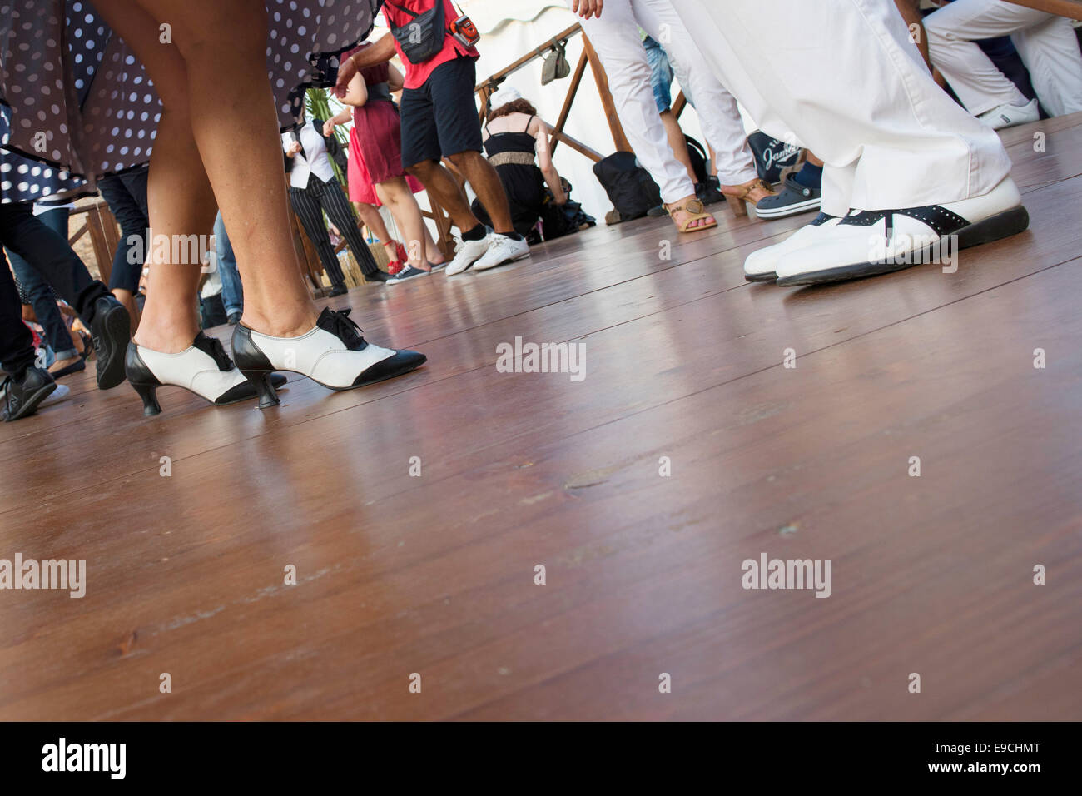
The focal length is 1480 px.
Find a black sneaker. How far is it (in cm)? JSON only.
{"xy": [111, 340], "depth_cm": 382.9}
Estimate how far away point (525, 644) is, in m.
2.122
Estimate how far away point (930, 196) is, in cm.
295.7
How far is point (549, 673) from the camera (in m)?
2.087
